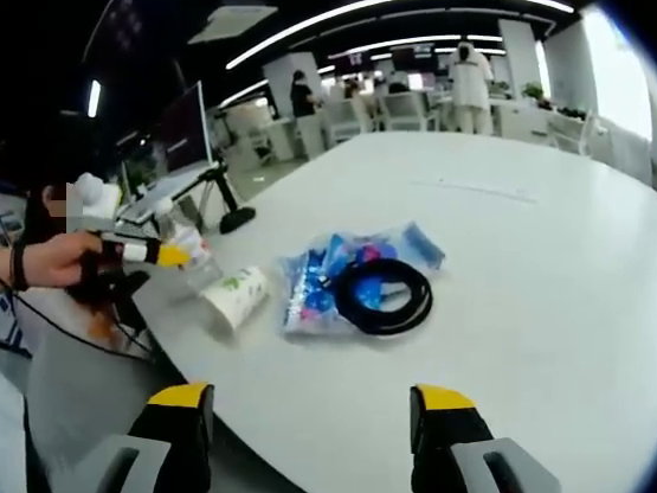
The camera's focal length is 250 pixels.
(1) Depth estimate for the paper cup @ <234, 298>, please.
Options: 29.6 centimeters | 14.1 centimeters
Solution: 29.6 centimeters
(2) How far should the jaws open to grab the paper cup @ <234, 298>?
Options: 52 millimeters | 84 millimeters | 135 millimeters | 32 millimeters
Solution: 52 millimeters
